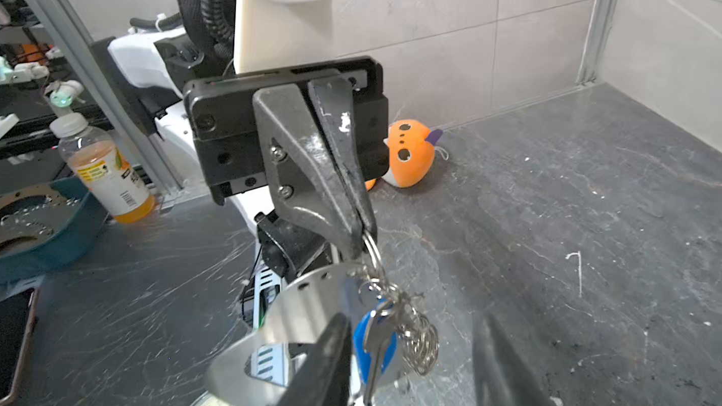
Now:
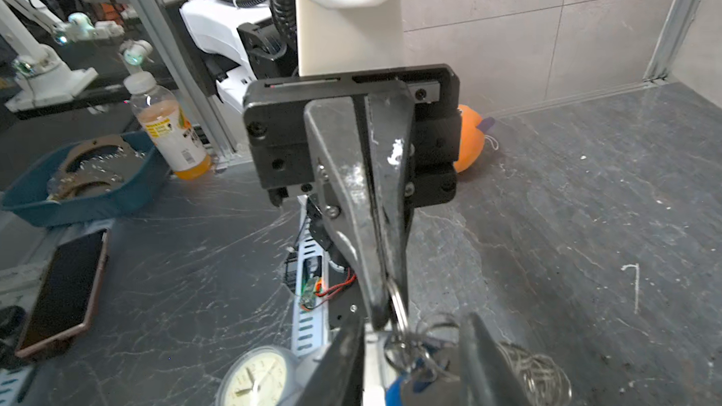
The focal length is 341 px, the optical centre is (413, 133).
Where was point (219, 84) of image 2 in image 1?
[158, 121]
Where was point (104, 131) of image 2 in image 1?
[28, 181]
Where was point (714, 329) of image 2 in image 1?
[647, 301]
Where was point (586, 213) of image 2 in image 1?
[532, 210]
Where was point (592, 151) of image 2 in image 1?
[534, 152]
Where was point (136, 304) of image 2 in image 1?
[73, 364]
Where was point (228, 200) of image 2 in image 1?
[175, 240]
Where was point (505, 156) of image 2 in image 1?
[456, 165]
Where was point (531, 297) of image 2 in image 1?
[487, 296]
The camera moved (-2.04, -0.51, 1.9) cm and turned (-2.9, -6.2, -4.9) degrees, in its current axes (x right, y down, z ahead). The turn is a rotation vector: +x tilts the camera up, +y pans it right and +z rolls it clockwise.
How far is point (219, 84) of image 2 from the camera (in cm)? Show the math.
In image 1: (158, 121)
Lens distortion: small
Corrected for the turn = (158, 121) rotated by (2.9, 6.2, 4.9) degrees = (213, 86)
Parallax in x = 213 - 219 = -6 px, too small to triangulate
Estimated depth: about 43.9 cm
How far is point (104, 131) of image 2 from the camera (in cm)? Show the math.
In image 1: (28, 181)
Lens distortion: small
Corrected for the turn = (28, 181) rotated by (2.9, 6.2, 4.9) degrees = (102, 131)
Parallax in x = 102 - 104 = -2 px, too small to triangulate
Estimated depth: about 86.5 cm
